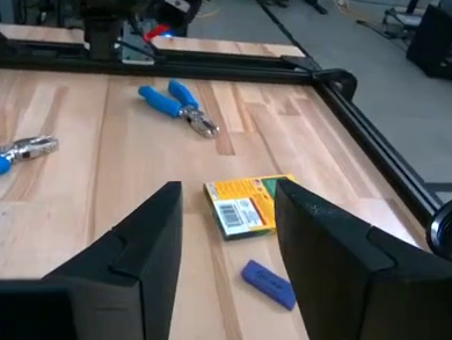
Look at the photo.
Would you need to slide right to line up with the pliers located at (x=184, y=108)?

no

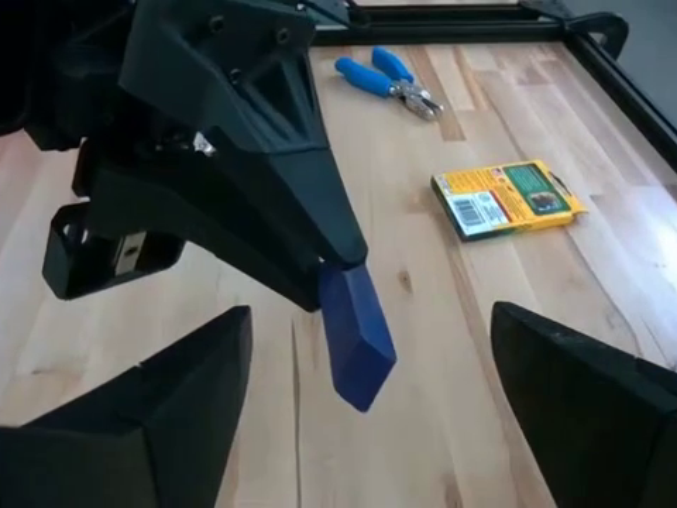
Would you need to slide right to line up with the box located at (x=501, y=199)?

yes

